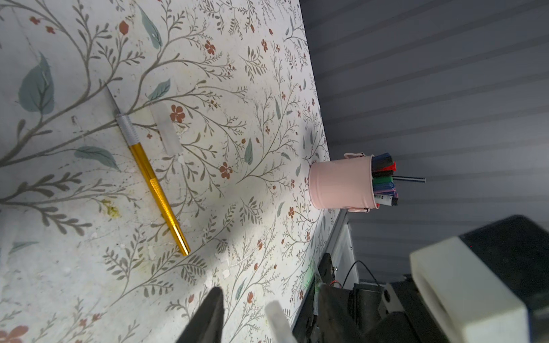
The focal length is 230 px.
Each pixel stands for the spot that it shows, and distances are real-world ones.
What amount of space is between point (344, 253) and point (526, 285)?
1.932 ft

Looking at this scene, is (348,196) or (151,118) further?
(348,196)

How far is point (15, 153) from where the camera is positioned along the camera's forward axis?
112mm

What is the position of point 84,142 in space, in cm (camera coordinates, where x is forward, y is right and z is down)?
(13.8, -12.0, -1.7)

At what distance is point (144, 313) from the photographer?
0.162m

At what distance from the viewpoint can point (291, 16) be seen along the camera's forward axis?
447mm

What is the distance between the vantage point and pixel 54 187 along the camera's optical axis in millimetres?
125

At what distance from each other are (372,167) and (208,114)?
295 mm

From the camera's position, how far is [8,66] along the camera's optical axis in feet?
0.369

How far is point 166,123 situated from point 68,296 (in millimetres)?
122

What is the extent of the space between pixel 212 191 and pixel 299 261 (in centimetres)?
22.3

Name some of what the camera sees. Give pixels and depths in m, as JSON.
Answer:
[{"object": "loose cap", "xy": [168, 130], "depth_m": 0.183}, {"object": "bare-bladed gold knife", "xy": [154, 183], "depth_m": 0.170}]

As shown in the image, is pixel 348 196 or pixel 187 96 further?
pixel 348 196

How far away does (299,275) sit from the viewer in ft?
1.252

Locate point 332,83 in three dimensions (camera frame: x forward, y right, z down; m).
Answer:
(0.575, 0.146, -0.209)

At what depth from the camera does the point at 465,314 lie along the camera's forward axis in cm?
7.8

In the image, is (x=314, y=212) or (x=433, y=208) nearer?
(x=314, y=212)

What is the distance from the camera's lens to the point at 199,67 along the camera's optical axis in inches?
8.92
